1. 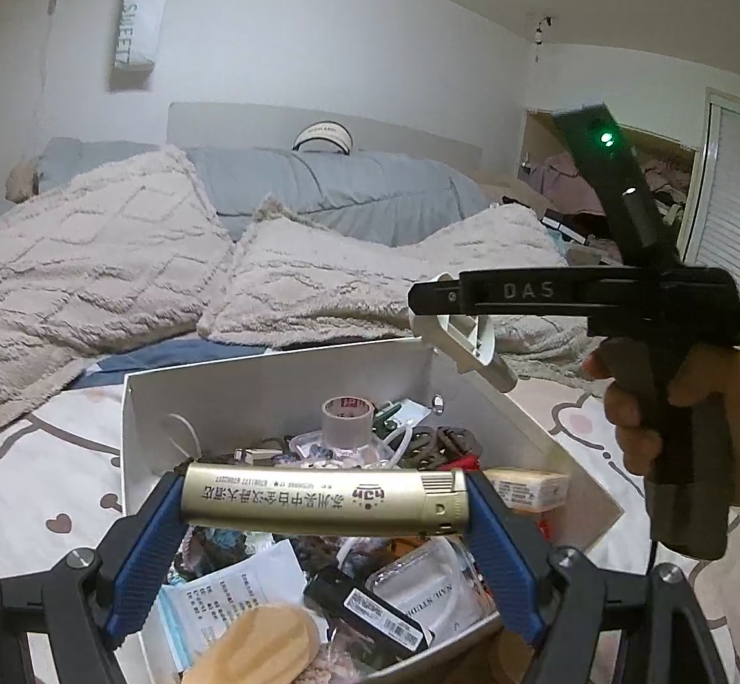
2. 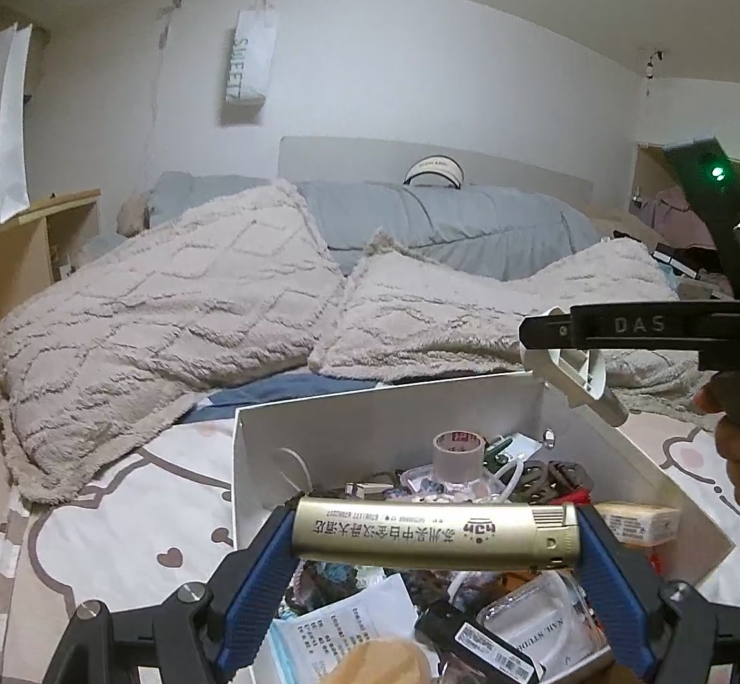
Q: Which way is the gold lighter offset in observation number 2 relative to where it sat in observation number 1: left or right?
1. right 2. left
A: 1.
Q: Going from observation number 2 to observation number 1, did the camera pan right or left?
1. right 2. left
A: 1.
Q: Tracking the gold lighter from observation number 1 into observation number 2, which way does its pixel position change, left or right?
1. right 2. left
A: 1.
